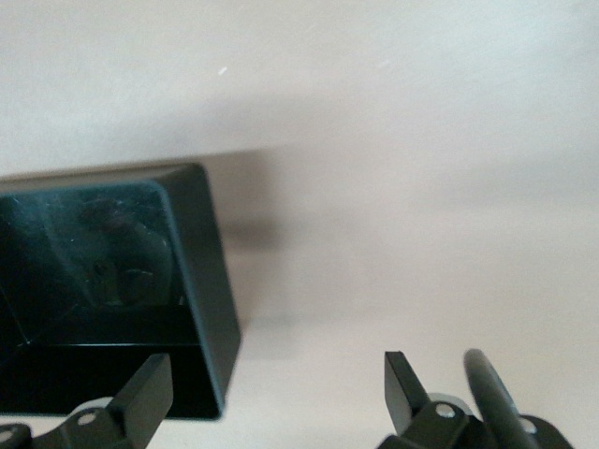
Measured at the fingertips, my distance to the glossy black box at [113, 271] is 0.308 meters.
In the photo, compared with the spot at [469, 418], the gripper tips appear higher.
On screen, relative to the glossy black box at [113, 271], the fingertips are lower.
